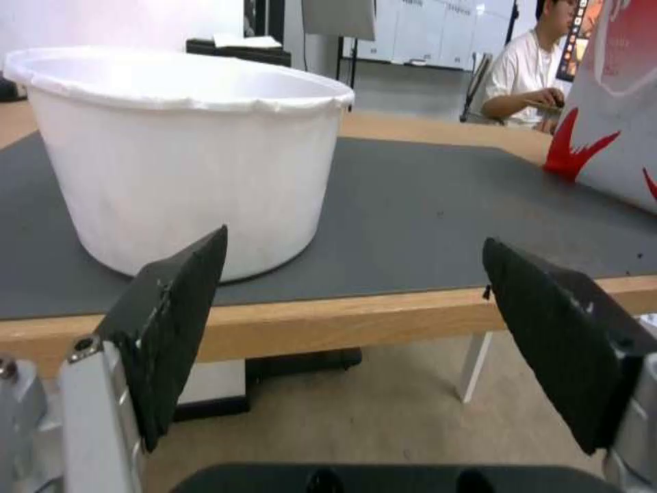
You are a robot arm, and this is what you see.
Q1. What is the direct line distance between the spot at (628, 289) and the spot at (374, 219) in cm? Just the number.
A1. 23.7

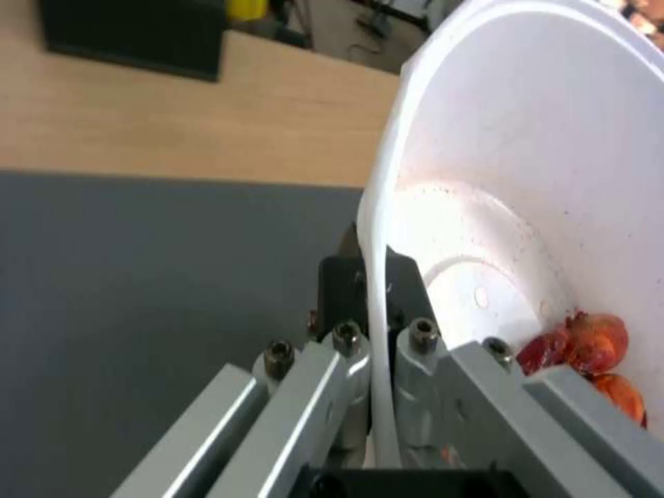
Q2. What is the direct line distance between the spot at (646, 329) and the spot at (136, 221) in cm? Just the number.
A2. 42.7

